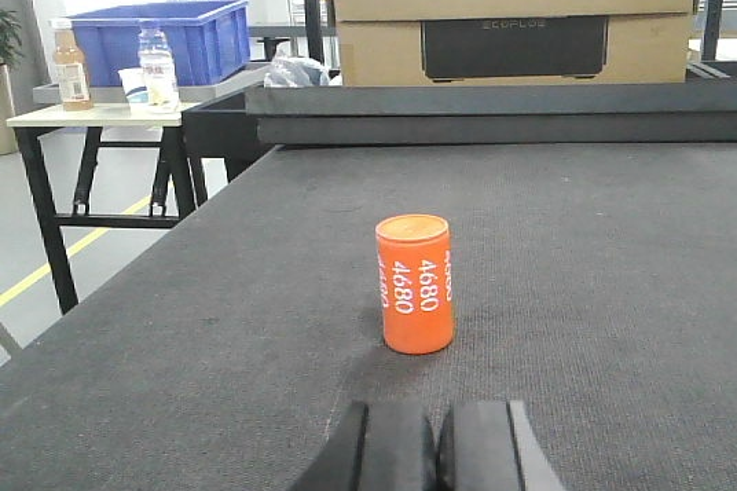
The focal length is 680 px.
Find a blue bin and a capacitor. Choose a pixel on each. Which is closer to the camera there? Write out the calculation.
Blue bin: pixel (209, 50), depth ≈ 153.7 cm
Capacitor: pixel (414, 285), depth ≈ 41.1 cm
Depths: 41.1 < 153.7
Closer: capacitor
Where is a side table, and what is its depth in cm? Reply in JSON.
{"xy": [84, 114], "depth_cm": 144.5}
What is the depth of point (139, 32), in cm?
147.4
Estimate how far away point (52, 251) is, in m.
1.743
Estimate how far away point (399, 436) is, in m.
0.097
